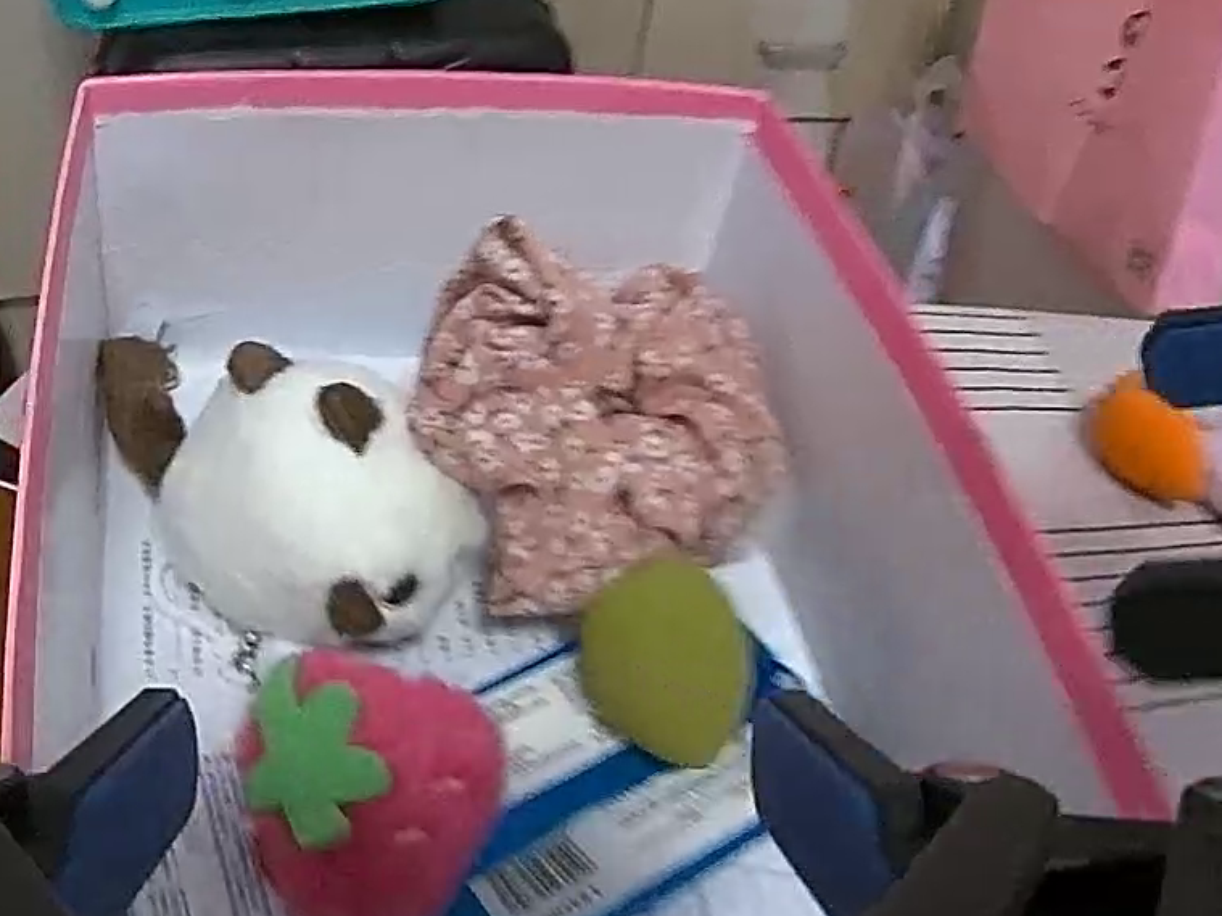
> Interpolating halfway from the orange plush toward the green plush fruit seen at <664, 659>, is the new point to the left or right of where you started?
left
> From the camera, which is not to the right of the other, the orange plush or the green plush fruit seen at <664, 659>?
the green plush fruit
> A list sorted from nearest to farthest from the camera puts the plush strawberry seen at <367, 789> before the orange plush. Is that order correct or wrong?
correct
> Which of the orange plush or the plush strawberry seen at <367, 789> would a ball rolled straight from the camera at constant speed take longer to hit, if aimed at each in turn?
the orange plush
